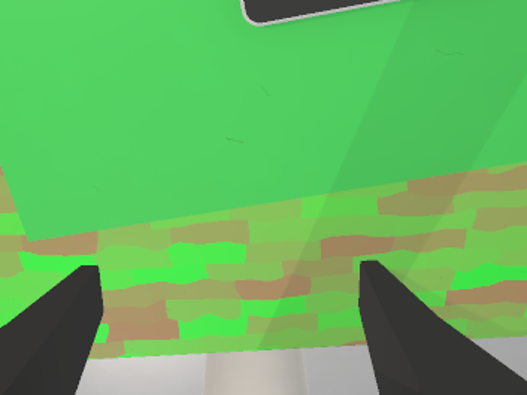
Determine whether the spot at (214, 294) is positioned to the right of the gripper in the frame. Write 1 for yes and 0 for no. 0
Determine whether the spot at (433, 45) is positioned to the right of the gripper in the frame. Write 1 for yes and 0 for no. 1
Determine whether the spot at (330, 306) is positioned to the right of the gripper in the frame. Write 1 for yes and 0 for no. 1
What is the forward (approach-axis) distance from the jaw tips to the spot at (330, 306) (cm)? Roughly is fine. Approx. 20 cm
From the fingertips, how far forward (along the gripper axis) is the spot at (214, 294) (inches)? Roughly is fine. Approx. 8 in
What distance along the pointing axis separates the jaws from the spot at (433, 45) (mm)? Approx. 185 mm
